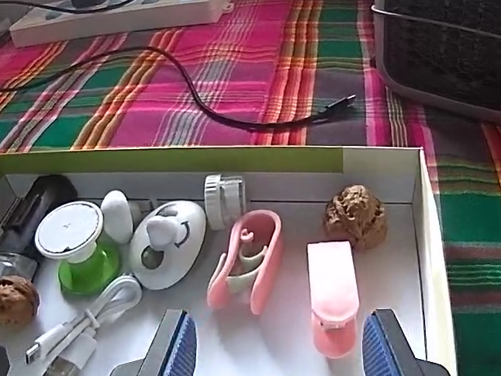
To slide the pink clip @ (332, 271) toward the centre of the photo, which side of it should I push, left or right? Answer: right
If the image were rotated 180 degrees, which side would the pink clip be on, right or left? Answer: left
